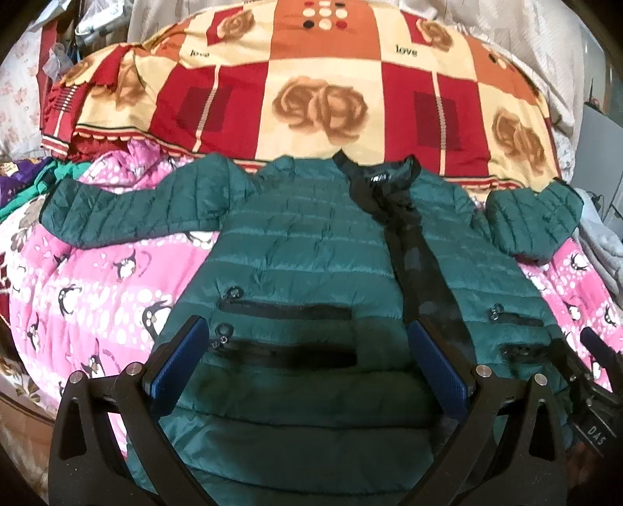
Depth reading at the spot at [247, 451]? No need to be exact.
0.10 m
Which one is farther, camera-wise: the spot at [381, 129] or the spot at [422, 438]?
the spot at [381, 129]
Check: the spot at [174, 77] nearer than 0.2 m to camera? Return a boolean.
false
Quick sanity check: the spot at [381, 104] more than 0.22 m out from the camera? Return a boolean.
true
How far does the camera sit from the spot at [289, 401]? No need to be exact.
0.13 m
Could you check if the spot at [208, 233] is closer to the camera than 0.5 m? Return a boolean.
true
How far are the spot at [208, 233] and the spot at [381, 104] from each other? No need to be exact.
0.44 m
